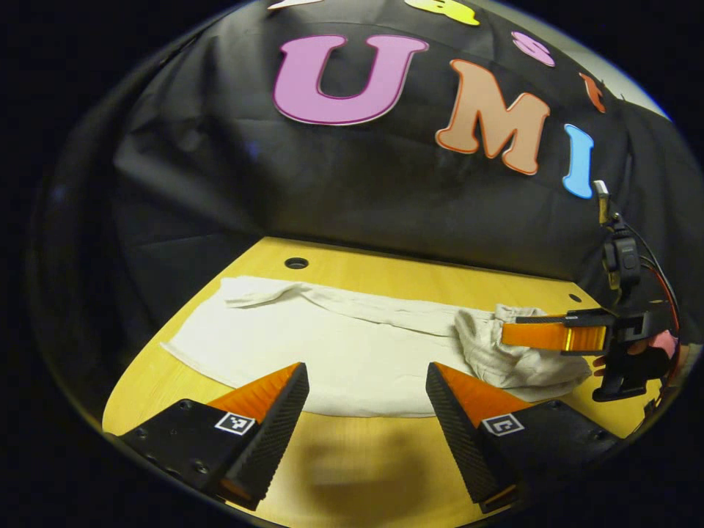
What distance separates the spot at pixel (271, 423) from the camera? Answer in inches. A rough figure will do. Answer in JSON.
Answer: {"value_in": 3}
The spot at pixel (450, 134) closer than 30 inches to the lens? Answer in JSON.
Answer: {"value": true}
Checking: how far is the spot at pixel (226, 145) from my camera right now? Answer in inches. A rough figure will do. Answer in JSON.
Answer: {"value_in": 17}
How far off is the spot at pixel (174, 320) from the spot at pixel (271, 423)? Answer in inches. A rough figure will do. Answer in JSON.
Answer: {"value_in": 13}
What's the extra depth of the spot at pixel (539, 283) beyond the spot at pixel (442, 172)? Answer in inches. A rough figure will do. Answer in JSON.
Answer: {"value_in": 4}
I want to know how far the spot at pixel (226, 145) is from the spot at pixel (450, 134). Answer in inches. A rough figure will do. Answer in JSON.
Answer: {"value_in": 20}
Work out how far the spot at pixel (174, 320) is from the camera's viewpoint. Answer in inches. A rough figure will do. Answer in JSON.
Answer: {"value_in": 12}
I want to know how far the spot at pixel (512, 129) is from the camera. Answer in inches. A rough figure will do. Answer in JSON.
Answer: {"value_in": 14}
